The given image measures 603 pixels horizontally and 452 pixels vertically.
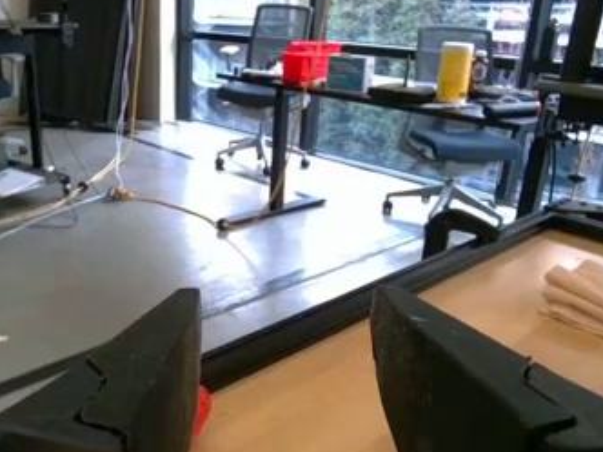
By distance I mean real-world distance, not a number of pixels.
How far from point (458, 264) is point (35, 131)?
3.141 metres

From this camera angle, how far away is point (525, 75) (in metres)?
3.447

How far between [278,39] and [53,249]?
181.4 cm

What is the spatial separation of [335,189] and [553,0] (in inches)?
62.61

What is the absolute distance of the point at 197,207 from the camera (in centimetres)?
329.6

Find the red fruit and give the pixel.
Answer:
(200, 411)

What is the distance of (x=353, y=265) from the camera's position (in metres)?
2.727

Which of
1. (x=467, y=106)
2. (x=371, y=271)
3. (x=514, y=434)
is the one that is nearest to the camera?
(x=514, y=434)

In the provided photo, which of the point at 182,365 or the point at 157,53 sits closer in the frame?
the point at 182,365

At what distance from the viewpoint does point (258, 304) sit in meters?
2.295

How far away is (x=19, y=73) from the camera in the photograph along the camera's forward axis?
3.278 metres

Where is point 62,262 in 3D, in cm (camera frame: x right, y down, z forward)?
(-105.3, 16.0, 248.7)

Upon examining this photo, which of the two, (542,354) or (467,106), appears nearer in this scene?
(542,354)

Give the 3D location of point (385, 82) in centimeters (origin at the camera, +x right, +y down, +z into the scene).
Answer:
(34.2, -59.8, 249.0)

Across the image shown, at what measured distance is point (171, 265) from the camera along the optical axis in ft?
8.358

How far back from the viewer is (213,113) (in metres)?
4.960

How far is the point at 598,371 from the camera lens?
0.478 metres

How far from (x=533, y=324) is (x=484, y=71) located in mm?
2189
